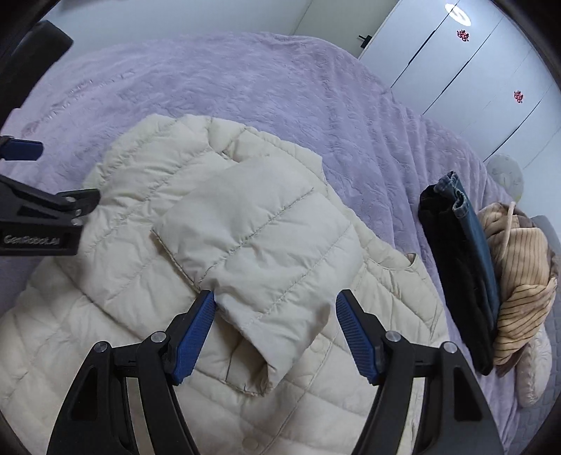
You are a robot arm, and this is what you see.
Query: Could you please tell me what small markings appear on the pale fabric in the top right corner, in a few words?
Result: Small red flower-like motifs
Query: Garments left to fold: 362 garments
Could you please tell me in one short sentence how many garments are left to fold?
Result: There are 362 garments left to fold.
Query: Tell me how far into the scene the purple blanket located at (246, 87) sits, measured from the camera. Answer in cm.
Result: ~30.9 centimetres
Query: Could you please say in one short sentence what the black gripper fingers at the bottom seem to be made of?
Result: They seem to be made of black plastic.
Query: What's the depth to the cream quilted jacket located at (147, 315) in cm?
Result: ~10.5 centimetres
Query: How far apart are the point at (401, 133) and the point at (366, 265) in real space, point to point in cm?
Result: ~49.3 centimetres
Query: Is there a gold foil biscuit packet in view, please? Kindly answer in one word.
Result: No
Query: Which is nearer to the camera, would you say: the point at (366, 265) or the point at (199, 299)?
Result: the point at (199, 299)
